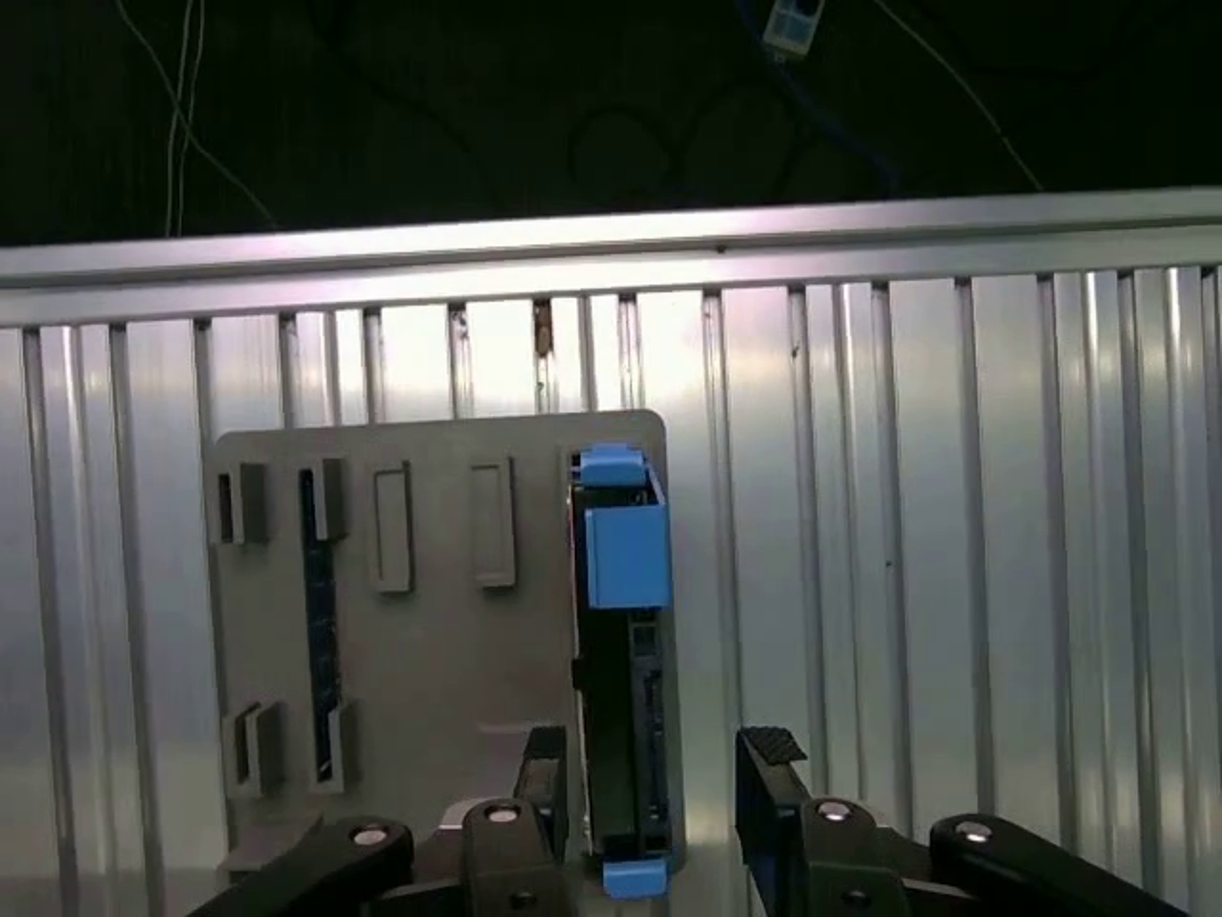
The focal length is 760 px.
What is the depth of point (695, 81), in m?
1.19
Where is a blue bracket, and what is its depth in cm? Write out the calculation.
Position in the image: (631, 879)
Endpoints: (604, 879), (667, 879)
Span in the image = 667 - 604 = 63 px
Real span ~ 1.6 cm
Distance from the camera = focal length * real span / span in the image = 760 * 1.6 / 63 = 19.3 cm
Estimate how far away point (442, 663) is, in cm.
34.8
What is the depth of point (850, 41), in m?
1.19
